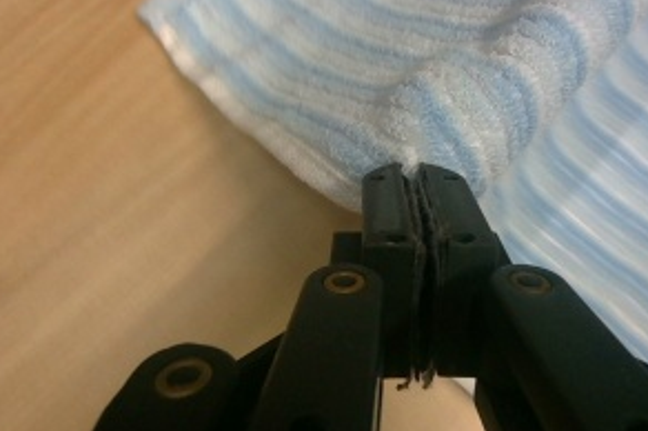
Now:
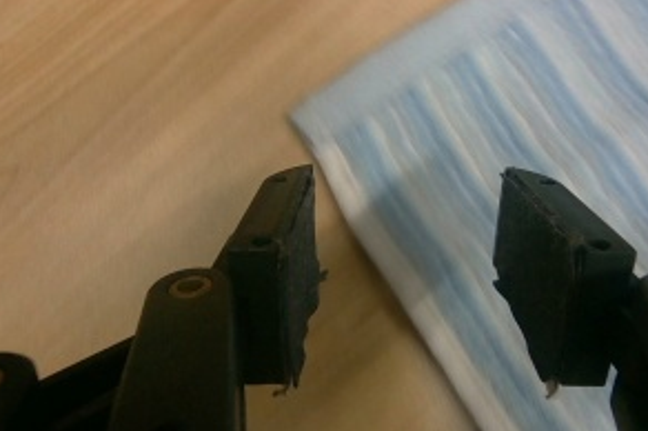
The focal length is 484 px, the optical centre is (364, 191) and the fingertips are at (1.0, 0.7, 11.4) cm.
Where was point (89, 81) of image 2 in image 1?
[41, 52]
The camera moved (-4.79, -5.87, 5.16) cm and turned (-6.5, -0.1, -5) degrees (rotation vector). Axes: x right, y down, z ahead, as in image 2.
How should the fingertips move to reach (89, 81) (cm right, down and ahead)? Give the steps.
Match in image 1: (41, 52)
Lens distortion: small
With the camera's turn undone = (41, 52) rotated by (6.5, 0.1, 5) degrees = (44, -39)
Shift in y = -39 - 81 = -120 px
Pixels from centre = -39 - 191 = -230 px
Depth = (focal length * move down - pixels from centre * move ahead) / shift = (484 * (-5.87) - (-230) * 5.16) / (-120) = (-2841.08 - (-1186.8)) / (-120) = -1654.28 / (-120) = 13.8 cm
Right of the camera = (x - centre x) * depth / focal length = (89 - 364) * 13.8 / 484 = -7.8 cm
Down from the camera = (y - centre y) * depth / focal length = (81 - 191) * 13.8 / 484 = -3.1 cm
Offset = (right, down, depth) - fingertips = (-7.8, -3.1, 13.8) - (1.0, 0.7, 11.4) = (-8.8, -3.8, 2.4) cm
Between the fingers? no
